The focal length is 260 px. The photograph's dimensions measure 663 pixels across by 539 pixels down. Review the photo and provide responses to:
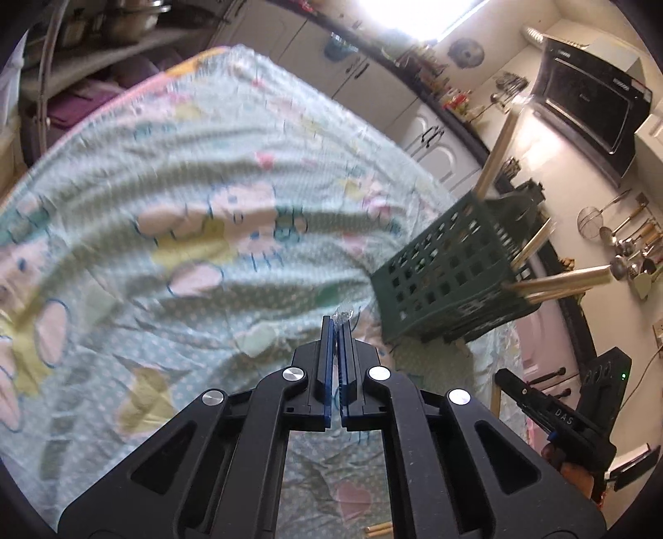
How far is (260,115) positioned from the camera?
0.268 m

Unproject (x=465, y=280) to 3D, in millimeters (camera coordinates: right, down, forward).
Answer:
(92, 11, 158)

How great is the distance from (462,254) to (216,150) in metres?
0.217

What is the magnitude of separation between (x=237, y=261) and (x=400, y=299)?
5.15 inches

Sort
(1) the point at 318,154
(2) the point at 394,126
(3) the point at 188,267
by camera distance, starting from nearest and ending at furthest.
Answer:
(3) the point at 188,267, (1) the point at 318,154, (2) the point at 394,126

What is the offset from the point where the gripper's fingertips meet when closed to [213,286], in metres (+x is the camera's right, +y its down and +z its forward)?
(-0.069, -0.022, 0.008)

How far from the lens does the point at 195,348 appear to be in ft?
0.379

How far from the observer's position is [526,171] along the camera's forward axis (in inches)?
43.67

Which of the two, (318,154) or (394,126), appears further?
(394,126)

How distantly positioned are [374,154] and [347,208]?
0.218m

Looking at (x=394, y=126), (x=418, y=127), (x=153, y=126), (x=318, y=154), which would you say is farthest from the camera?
(x=394, y=126)

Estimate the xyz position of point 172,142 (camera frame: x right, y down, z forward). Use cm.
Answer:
(-13.3, -10.3, 16.7)

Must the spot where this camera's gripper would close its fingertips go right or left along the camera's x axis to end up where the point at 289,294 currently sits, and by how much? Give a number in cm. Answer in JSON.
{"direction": "left", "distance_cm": 2.7}

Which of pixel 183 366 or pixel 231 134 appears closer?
pixel 183 366

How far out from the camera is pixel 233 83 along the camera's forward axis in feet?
0.907

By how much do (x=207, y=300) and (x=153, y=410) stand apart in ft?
0.229

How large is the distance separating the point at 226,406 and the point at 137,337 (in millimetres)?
77

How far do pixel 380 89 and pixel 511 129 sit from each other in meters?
1.490

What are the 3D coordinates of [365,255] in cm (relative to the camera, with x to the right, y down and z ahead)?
(3.3, -0.9, 24.5)

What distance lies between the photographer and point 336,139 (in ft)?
1.157

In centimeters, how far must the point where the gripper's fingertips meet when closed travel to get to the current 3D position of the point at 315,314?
4.4

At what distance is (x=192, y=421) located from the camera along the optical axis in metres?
0.053

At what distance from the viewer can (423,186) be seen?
1.596ft

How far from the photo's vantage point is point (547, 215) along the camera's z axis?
954 millimetres

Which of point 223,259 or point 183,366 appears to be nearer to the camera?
point 183,366

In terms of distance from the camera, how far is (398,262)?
0.715 ft

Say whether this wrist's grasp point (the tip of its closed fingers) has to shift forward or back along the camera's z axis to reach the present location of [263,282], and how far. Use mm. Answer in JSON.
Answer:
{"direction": "forward", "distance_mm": 31}
